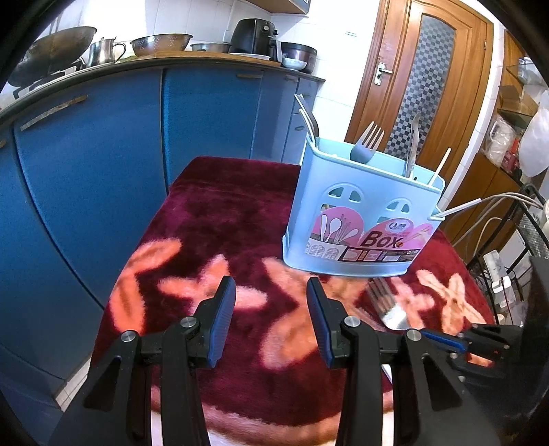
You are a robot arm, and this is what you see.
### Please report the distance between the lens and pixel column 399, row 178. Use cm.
approx. 16.2 centimetres

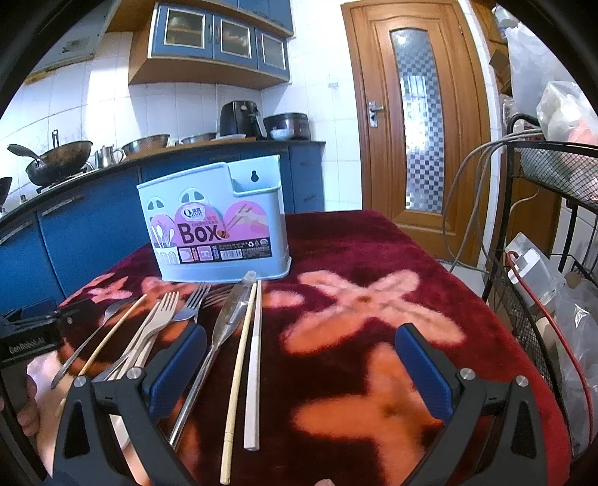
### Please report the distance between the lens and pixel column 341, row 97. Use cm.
approx. 127.0 centimetres

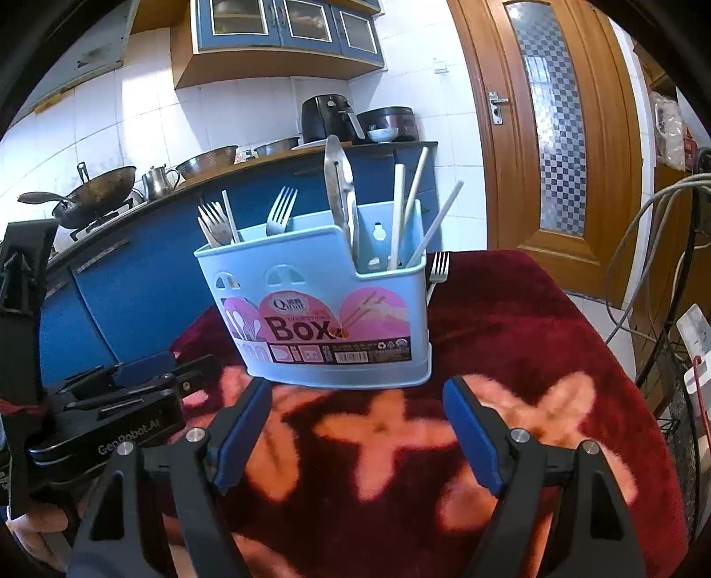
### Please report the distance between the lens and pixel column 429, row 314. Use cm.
approx. 31.4 centimetres

